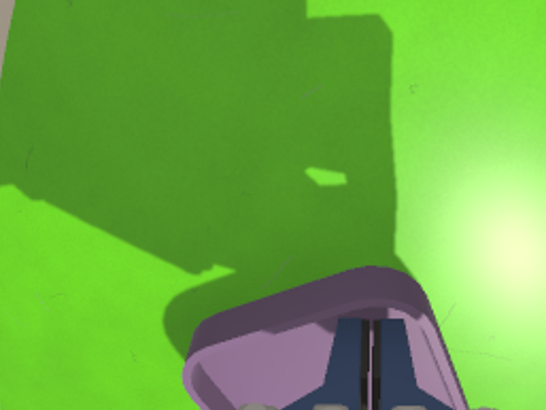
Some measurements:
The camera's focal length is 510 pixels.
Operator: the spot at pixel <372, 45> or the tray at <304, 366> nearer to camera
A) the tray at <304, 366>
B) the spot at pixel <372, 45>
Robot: B
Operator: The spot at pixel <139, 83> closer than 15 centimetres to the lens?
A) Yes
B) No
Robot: A
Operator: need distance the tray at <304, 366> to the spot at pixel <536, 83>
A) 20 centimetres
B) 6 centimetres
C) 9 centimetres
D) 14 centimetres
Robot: C
